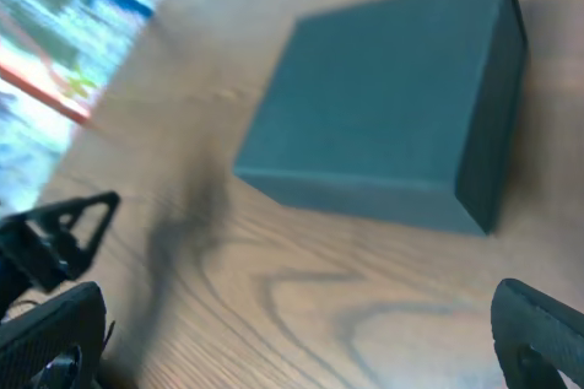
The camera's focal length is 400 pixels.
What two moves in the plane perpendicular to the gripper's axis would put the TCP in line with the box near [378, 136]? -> 5.8 cm right; 2.4 cm down
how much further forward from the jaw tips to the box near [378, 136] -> approximately 18.5 cm
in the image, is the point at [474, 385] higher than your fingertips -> no
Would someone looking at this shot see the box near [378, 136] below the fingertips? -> no
